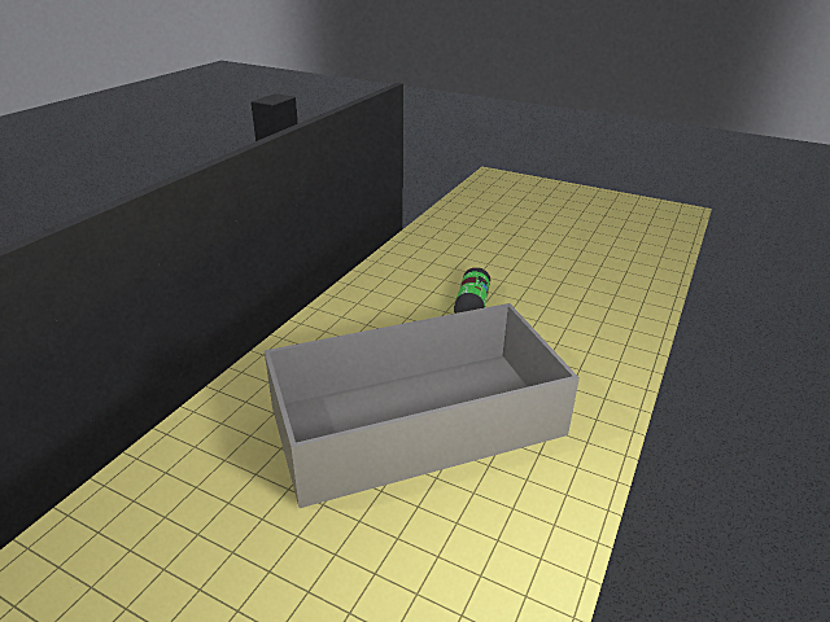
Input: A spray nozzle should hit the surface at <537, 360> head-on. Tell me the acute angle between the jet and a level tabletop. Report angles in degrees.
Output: 0
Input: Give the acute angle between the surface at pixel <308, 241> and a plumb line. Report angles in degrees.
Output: 0
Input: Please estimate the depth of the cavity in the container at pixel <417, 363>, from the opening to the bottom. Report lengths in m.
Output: 0.085
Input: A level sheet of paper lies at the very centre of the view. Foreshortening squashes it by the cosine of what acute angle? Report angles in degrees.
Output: 57
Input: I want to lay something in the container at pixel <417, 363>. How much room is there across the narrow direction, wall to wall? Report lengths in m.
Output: 0.162
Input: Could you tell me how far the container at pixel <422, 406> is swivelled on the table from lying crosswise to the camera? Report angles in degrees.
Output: 20
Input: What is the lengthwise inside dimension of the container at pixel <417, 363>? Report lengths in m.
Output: 0.322
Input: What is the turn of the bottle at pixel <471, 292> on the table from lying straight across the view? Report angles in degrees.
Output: 78
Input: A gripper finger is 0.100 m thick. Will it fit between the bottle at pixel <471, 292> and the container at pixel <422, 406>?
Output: No.
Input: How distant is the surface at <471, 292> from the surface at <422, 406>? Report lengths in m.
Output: 0.234
